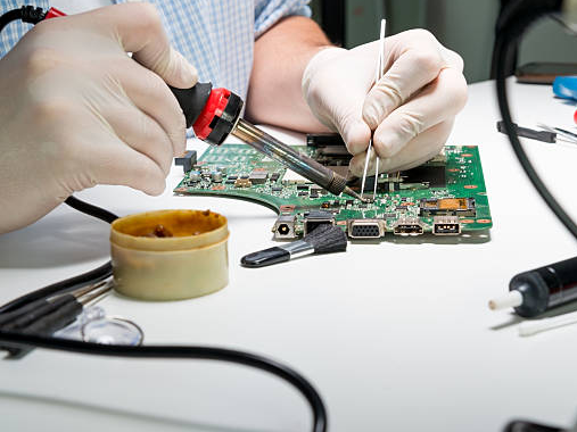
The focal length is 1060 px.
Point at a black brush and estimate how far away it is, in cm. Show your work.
Location: (301, 247)
Opposite edges: (241, 264), (345, 234)
Size in pixels = √((345 − 241)² + (264 − 234)²) = 108 px
Physical size ≈ 5.2 cm
Depth = focal length × physical size ÷ size in pixels = 1060 × 5.2 ÷ 108 = 51.0 cm
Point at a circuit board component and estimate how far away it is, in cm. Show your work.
Location: (384, 212)
Opposite edges: (183, 177), (486, 202)
Size in pixels = √((486 − 183)² + (202 − 177)²) = 304 px
Physical size ≈ 16.6 cm
Depth = focal length × physical size ÷ size in pixels = 1060 × 16.6 ÷ 304 = 57.9 cm
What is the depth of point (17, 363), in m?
0.425
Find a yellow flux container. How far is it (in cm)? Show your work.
Location: (170, 254)
Opposite edges: (112, 258), (227, 249)
Size in pixels = √((227 − 112)² + (258 − 249)²) = 115 px
Physical size ≈ 5.1 cm
Depth = focal length × physical size ÷ size in pixels = 1060 × 5.1 ÷ 115 = 47.0 cm
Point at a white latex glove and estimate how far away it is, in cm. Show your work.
Location: (389, 101)
Opposite edges: (305, 97), (466, 99)
Size in pixels = √((466 − 305)² + (99 − 97)²) = 161 px
Physical size ≈ 9.3 cm
Depth = focal length × physical size ÷ size in pixels = 1060 × 9.3 ÷ 161 = 61.2 cm
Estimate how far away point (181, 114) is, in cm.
55.5
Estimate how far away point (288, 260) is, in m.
0.508
